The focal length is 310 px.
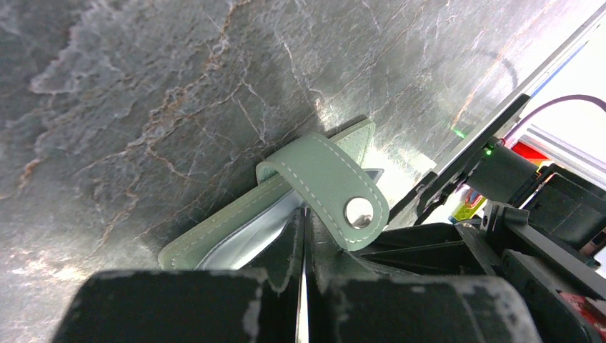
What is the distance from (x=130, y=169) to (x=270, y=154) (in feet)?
0.153

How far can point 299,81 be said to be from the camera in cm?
9.7

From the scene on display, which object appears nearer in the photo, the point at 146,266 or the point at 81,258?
the point at 81,258

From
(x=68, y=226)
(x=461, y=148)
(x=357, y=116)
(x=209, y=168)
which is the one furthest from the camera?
(x=461, y=148)

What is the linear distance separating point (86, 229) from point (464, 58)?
0.643ft

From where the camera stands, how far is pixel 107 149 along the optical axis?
0.225 feet

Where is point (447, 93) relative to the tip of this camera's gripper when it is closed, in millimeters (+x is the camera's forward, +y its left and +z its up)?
(48, -91, 69)

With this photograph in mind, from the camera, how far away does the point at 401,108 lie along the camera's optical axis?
0.533 feet

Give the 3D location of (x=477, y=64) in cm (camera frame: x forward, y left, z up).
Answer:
(20.2, -11.1, 7.1)

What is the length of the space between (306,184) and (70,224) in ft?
0.205

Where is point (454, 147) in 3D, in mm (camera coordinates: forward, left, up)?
(309, -146, 25)

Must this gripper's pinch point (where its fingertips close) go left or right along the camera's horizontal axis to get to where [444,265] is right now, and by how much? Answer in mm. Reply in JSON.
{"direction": "right", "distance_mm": 67}

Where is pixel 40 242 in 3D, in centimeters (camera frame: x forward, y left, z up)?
(7.2, 6.3, -1.6)

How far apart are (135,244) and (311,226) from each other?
0.057 m

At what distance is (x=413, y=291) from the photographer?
0.032 meters

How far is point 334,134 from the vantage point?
0.435 ft

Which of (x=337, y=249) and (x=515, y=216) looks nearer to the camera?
(x=337, y=249)

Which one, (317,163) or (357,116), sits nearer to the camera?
(317,163)

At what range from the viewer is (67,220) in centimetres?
7.3

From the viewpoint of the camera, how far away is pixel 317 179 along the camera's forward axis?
0.100 meters

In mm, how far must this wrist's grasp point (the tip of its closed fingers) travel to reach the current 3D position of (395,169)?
100

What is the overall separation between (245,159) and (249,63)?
34mm

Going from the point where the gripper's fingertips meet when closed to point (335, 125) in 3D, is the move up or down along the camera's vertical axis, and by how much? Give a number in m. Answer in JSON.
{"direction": "up", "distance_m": 0.038}

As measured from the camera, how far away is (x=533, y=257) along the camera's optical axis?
11.3 centimetres

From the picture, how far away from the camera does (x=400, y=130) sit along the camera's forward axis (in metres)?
0.181

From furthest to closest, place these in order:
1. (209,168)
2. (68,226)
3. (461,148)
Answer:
(461,148)
(209,168)
(68,226)

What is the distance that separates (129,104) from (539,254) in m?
0.142
